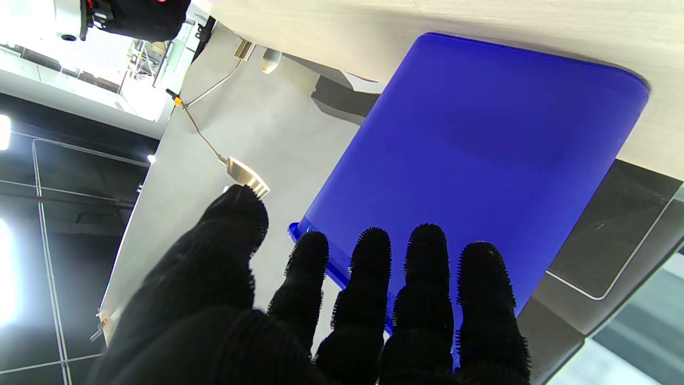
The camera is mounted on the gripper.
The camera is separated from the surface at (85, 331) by 249 centimeters.
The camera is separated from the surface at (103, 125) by 521 centimeters.
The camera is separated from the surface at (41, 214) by 326 centimeters.
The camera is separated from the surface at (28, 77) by 411 centimeters.
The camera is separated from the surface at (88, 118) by 502 centimeters.
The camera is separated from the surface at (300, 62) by 79 centimeters.
